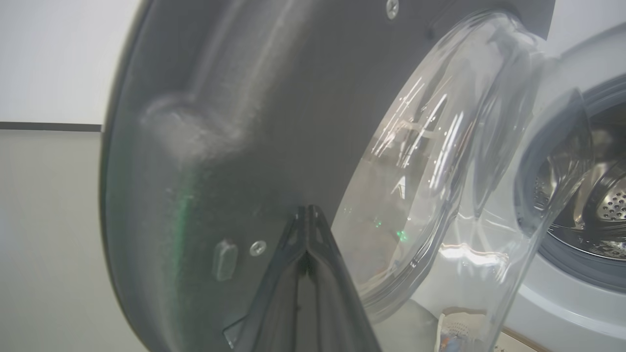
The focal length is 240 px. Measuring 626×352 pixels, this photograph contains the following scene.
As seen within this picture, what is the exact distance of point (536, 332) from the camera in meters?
0.411

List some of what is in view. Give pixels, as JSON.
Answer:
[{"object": "washing machine door", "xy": [234, 147]}]
